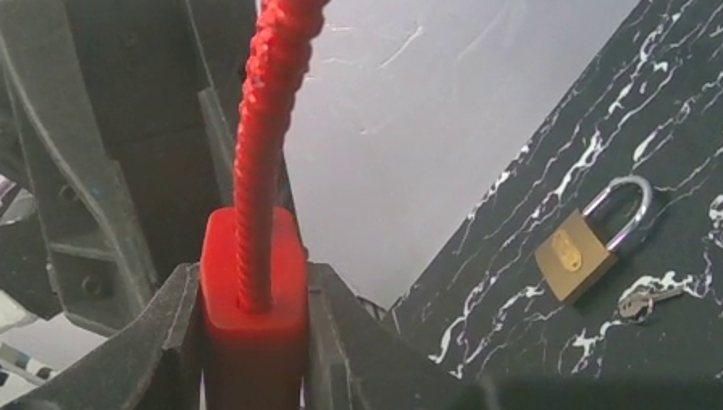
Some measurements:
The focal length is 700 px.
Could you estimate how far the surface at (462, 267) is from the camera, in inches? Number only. 27.3
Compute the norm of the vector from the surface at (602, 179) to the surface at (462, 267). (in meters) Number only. 0.166
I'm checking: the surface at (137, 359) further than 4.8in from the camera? No
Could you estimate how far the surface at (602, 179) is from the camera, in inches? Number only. 22.9
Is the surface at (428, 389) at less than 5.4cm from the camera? No
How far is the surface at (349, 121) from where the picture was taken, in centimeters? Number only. 74.2
